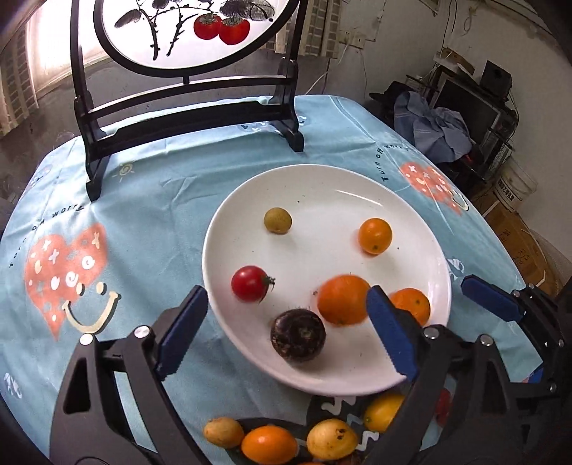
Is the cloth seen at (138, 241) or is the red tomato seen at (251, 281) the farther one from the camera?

cloth

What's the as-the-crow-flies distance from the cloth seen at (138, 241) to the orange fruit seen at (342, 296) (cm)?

20.9

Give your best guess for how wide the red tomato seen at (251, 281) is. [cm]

3.0

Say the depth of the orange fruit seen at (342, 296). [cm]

15.1

